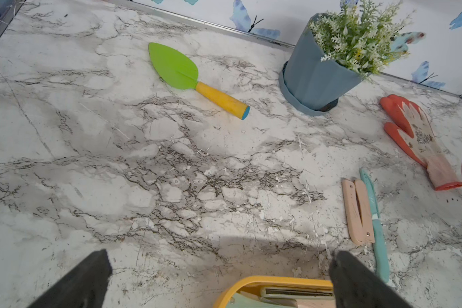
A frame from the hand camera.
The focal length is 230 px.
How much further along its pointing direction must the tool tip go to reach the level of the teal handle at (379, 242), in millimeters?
188 millimeters
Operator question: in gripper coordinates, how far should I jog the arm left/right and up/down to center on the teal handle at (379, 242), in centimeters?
Right: 26.4 centimeters, down: 22.5 centimeters
